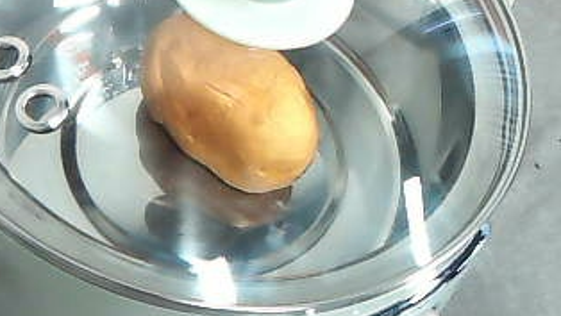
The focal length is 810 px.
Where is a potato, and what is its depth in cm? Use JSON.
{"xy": [233, 102], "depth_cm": 34.7}
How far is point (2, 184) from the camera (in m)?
0.264
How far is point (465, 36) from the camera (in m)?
0.370
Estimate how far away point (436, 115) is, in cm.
39.4
